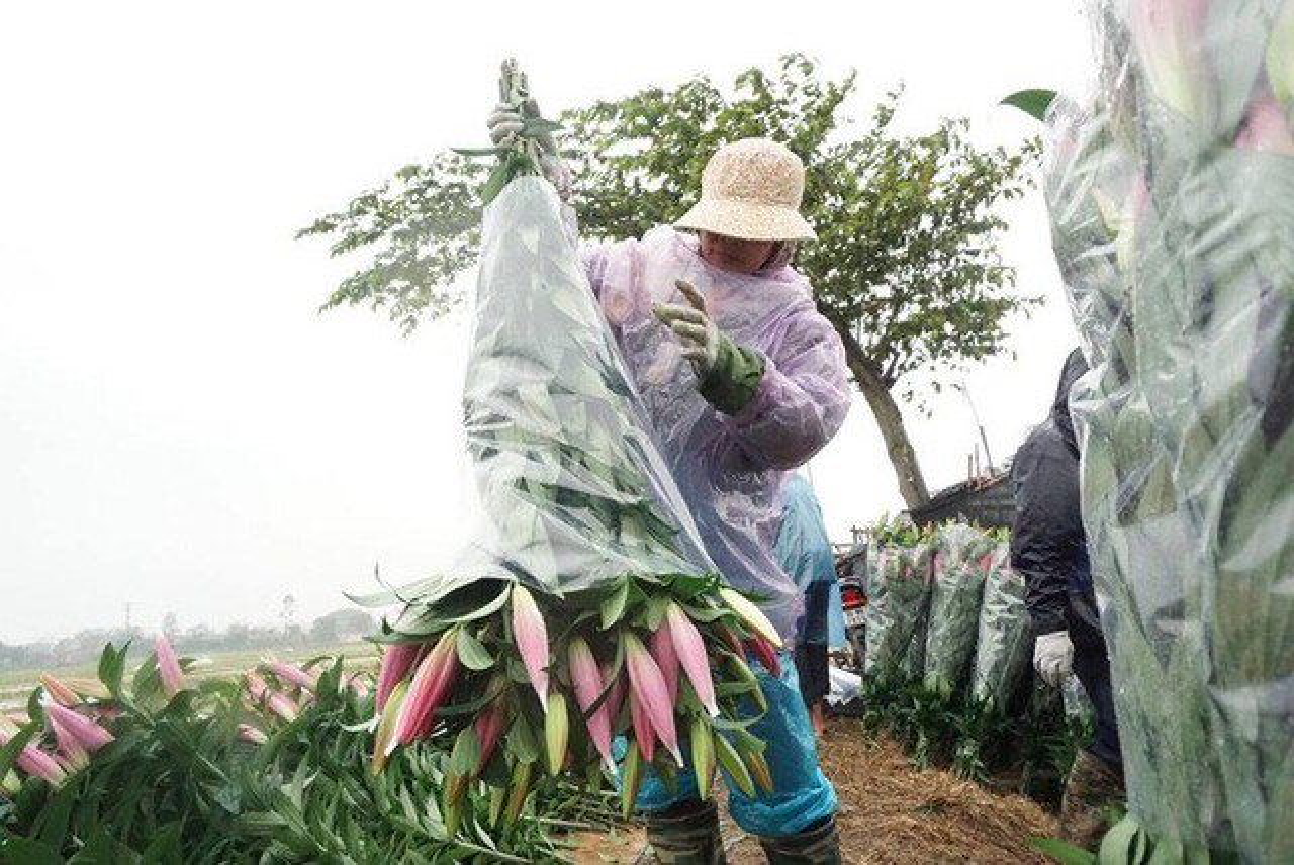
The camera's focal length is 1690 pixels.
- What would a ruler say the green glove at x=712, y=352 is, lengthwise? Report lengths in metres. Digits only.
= 0.23
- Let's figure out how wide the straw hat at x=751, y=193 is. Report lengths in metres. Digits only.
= 0.24
